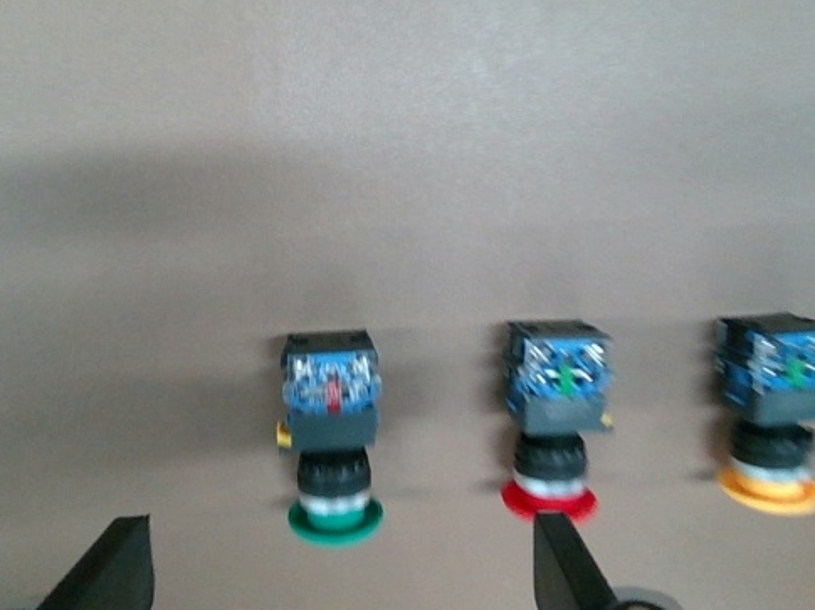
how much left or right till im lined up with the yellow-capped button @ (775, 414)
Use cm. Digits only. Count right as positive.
+16.8

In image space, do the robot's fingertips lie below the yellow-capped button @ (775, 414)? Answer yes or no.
Yes

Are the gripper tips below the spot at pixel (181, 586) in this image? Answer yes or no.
No

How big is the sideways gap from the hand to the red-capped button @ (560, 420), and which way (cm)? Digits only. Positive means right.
+7.9

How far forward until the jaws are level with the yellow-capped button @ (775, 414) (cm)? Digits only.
9.4

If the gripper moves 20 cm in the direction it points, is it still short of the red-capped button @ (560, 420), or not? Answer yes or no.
No

